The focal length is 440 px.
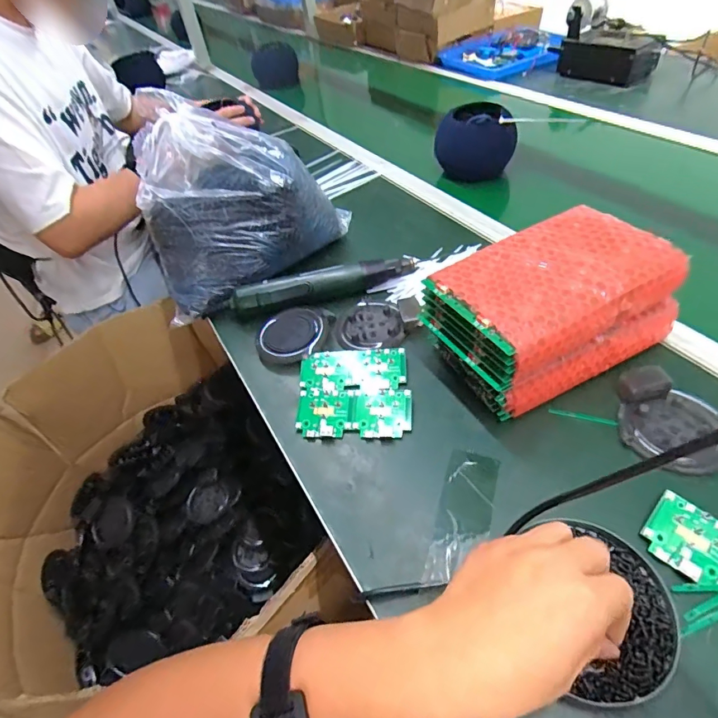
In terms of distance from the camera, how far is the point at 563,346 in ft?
1.226

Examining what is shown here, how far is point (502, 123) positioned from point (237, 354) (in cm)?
55.9

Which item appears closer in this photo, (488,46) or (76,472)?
(76,472)

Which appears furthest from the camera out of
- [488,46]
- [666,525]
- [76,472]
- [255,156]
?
[488,46]

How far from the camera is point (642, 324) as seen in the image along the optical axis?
432 millimetres

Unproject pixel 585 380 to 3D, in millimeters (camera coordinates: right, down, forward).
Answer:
(224, 21, 438)

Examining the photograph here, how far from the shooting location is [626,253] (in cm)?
41.2

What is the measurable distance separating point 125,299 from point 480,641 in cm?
97.5

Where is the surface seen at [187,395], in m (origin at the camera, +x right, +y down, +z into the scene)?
(-0.370, 0.079, 0.960)

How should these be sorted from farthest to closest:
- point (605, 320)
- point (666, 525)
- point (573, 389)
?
1. point (573, 389)
2. point (605, 320)
3. point (666, 525)

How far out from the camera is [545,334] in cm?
36.2

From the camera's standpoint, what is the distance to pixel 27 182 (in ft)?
2.454

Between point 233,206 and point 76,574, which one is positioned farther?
point 76,574

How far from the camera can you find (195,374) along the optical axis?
3.176 feet

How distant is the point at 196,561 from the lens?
0.863m

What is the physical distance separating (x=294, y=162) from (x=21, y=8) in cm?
69.9

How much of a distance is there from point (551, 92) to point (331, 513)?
114.7cm

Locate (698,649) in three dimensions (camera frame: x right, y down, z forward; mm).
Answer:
(227, 194, 297)

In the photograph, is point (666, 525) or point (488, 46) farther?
point (488, 46)

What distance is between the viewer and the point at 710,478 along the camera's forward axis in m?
0.376

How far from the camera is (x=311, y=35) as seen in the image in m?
1.711

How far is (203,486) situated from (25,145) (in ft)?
2.204

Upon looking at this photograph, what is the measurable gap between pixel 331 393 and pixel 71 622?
719mm
